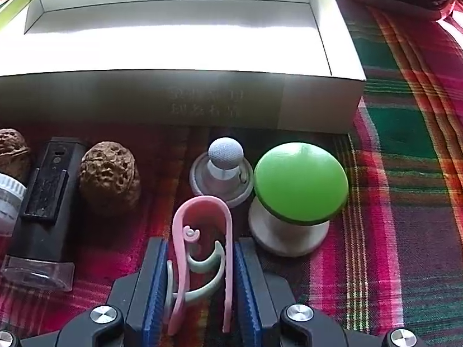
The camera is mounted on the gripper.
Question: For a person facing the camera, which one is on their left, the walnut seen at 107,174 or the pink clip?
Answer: the pink clip

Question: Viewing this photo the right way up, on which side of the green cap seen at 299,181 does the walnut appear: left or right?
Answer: left

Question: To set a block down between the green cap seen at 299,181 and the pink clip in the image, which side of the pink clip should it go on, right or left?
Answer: right

